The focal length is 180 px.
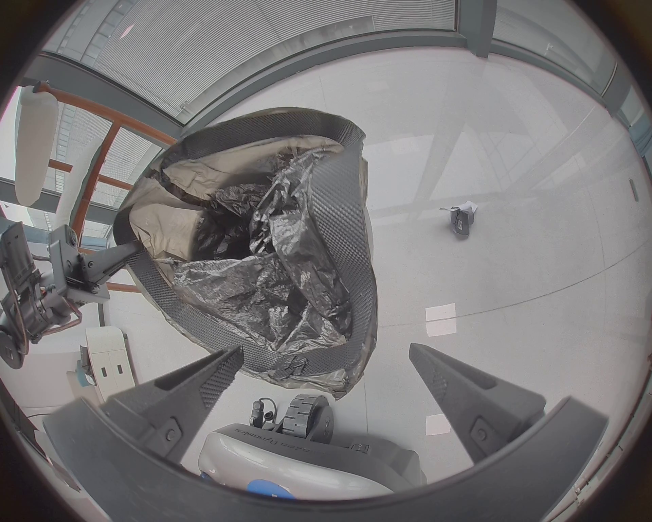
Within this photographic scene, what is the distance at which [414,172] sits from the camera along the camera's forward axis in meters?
0.328

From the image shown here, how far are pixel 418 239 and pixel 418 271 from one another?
62 mm

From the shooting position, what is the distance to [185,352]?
0.542m

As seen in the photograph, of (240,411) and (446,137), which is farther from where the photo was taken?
(240,411)

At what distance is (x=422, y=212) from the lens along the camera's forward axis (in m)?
0.323

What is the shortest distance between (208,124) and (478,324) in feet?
3.811

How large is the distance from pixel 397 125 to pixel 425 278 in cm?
36.0

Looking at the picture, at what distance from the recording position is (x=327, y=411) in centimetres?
31.1

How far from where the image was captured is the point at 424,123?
0.320 meters

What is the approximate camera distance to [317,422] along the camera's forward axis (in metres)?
0.262

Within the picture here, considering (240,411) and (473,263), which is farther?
(240,411)

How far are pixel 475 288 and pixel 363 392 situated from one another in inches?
12.54

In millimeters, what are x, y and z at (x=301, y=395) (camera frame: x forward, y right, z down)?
(342, -52, 300)

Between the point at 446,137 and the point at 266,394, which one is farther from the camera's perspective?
the point at 266,394

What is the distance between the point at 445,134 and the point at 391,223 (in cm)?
27.1

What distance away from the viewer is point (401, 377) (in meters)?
0.308

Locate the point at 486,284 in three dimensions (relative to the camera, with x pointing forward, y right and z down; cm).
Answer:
(27.5, 32.3, 4.3)

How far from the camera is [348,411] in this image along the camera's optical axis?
0.331m

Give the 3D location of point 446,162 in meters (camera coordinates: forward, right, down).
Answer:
(0.309, 0.268, -0.220)

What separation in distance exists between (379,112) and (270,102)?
38.3 cm

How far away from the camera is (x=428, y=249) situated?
0.317 m
